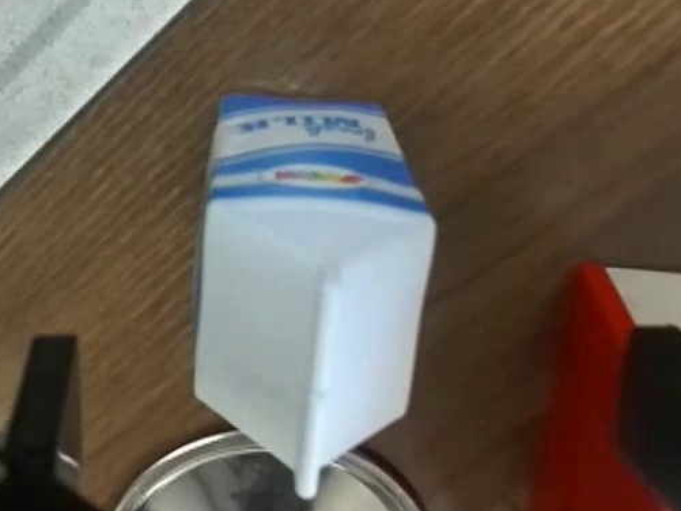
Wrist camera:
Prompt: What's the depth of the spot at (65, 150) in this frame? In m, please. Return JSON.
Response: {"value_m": 0.246}

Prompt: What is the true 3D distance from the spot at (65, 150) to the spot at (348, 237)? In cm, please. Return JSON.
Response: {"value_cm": 10.4}

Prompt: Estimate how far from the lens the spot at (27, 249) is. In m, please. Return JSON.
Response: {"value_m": 0.254}

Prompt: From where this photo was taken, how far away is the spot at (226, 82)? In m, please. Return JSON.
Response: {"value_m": 0.241}

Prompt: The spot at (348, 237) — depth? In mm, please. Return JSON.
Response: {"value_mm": 174}

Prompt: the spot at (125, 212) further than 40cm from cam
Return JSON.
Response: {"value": false}

